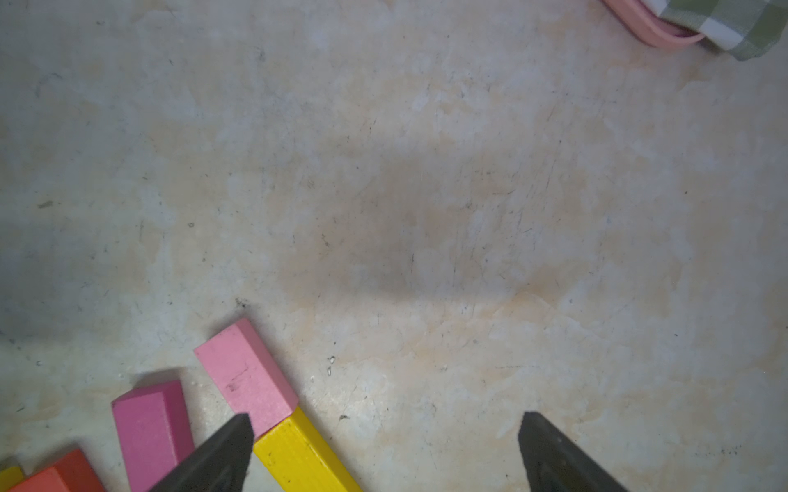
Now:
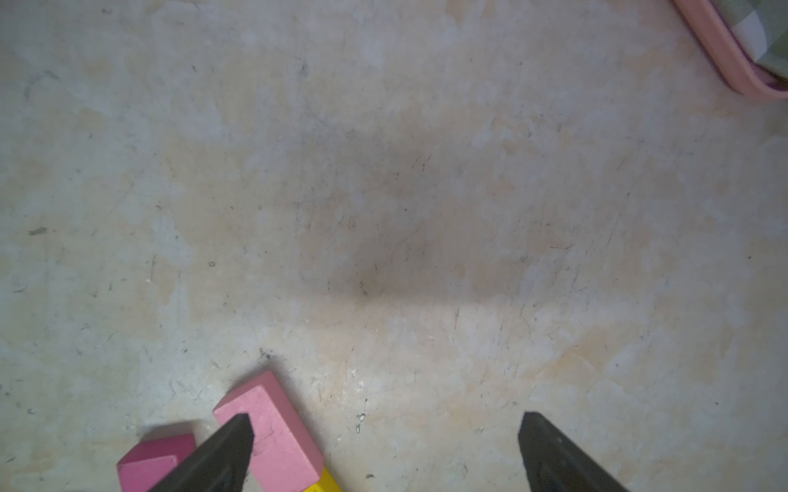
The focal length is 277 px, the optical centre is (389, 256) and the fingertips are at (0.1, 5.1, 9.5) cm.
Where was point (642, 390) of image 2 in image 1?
[599, 325]
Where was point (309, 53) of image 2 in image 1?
[265, 42]
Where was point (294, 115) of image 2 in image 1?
[256, 94]
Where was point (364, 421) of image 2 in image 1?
[334, 363]
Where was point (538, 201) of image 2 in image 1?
[477, 152]
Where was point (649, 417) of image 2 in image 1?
[609, 351]
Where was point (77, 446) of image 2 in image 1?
[78, 394]
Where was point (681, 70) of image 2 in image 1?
[594, 30]
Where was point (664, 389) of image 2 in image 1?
[620, 322]
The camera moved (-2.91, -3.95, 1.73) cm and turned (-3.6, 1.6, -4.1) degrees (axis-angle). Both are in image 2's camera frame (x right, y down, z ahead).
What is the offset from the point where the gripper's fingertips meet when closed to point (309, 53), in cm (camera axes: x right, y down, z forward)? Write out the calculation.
Same point in image 1: (265, 42)
Lens distortion: small, but non-square pixels can throw off triangulation
Depth ≈ 13.5 cm
Right of the camera ≈ -3.9 cm
Down from the camera ≈ -9.3 cm
Offset = (right, down, depth) - fingertips = (-3.9, -9.3, 13.5) - (0.1, 5.1, 9.5) = (-4.0, -14.4, 4.0) cm
If I closed now, would that point be between the fingertips? no
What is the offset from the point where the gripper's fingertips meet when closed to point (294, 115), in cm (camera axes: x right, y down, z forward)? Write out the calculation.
Same point in image 1: (256, 94)
Lens distortion: small
Without the rotation = (256, 94) rotated by (3.6, -1.6, 4.1) degrees = (254, 57)
Shift in y = 57 - 115 = -58 px
Pixels from centre = 57 - 256 = -199 px
Depth = (focal length · move down - pixels from centre · move ahead) / shift = (277 · (-3.95) - (-199) · 1.73) / (-58) = (-1094.15 - (-344.27)) / (-58) = -749.88 / (-58) = 12.9 cm
Right of the camera ≈ -4.4 cm
Down from the camera ≈ -6.2 cm
Offset = (right, down, depth) - fingertips = (-4.4, -6.2, 12.9) - (0.1, 5.1, 9.5) = (-4.5, -11.3, 3.4) cm
If I closed now, would that point be between the fingertips? no
